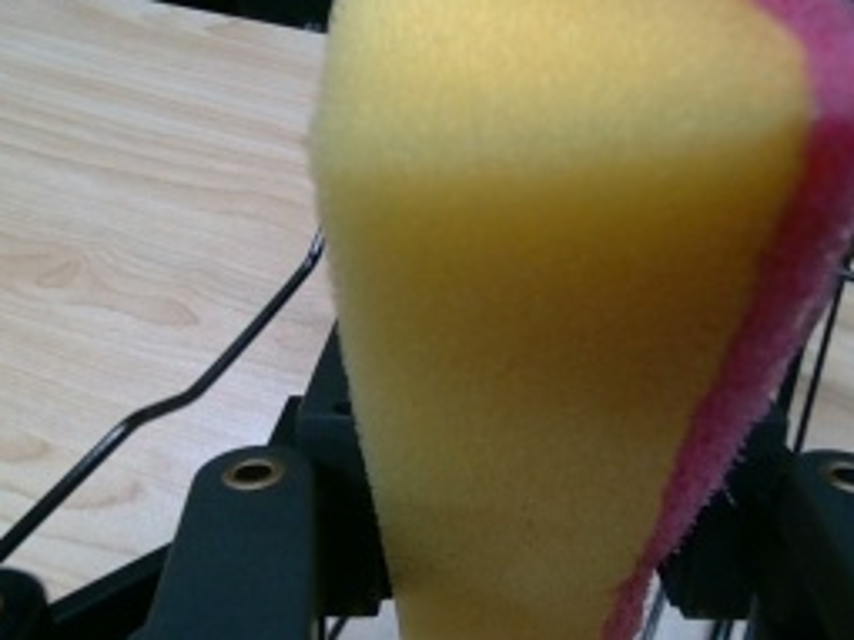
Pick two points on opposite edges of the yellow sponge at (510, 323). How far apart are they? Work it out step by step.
Actual size ≈ 2.8 cm
Edge pixels: (339, 323), (812, 323)
Size in pixels = 812 - 339 = 473 px
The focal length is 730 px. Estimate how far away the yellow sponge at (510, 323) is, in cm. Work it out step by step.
Distance from the camera = focal length * actual size / size in pixels = 730 * 2.8 / 473 = 4.3 cm
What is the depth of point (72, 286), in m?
0.249
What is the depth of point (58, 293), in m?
0.248
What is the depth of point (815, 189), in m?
0.033
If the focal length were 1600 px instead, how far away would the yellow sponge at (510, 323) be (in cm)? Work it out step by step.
Distance from the camera = focal length * actual size / size in pixels = 1600 * 2.8 / 473 = 9.5 cm
